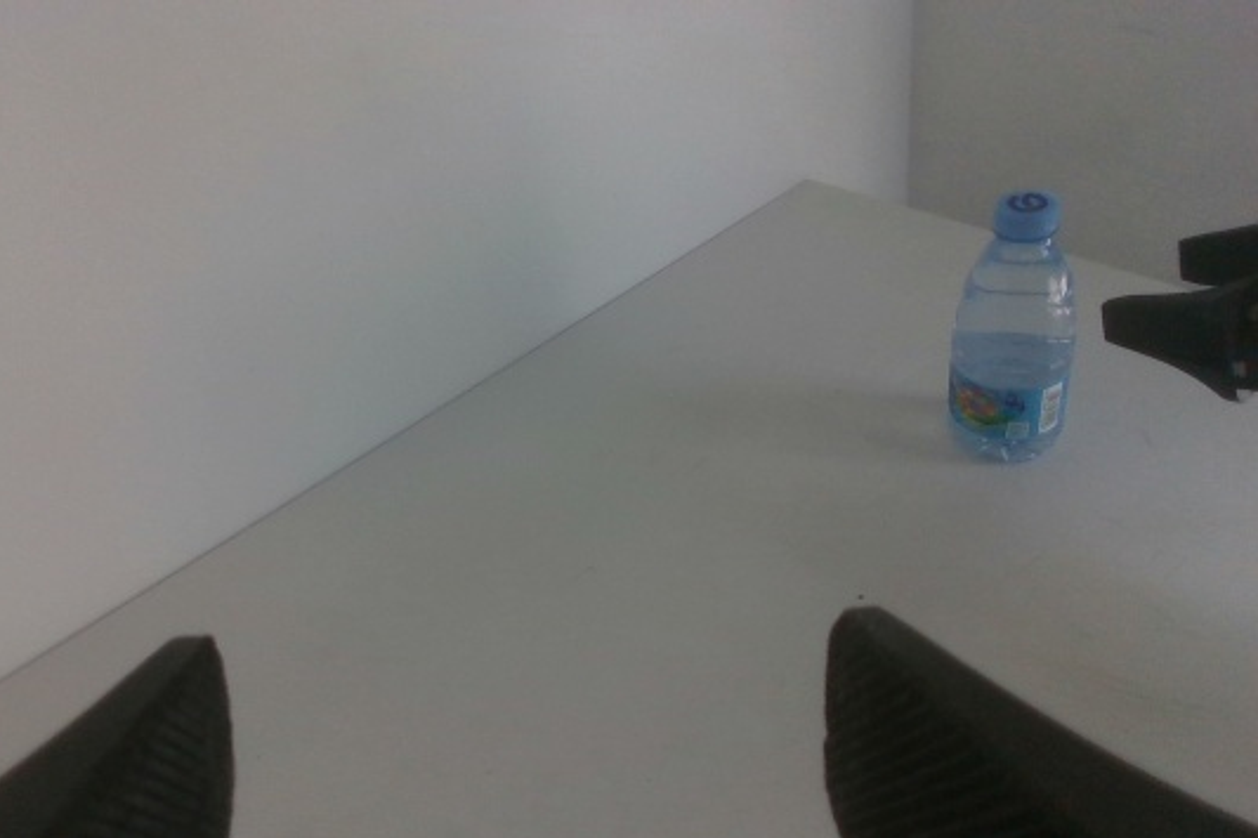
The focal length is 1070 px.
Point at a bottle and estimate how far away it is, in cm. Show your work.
Pixel: (1013, 329)
Opposite edges: (999, 456), (1032, 191)
Size in the image = sqrt((1032 - 999)**2 + (456 - 191)**2) = 267 px
Physical size ~ 15.7 cm
Distance from the camera = focal length * physical size / size in the image = 1070 * 15.7 / 267 = 62.9 cm
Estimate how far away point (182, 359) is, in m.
0.659
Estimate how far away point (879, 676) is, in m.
0.102
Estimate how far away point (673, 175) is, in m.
0.850
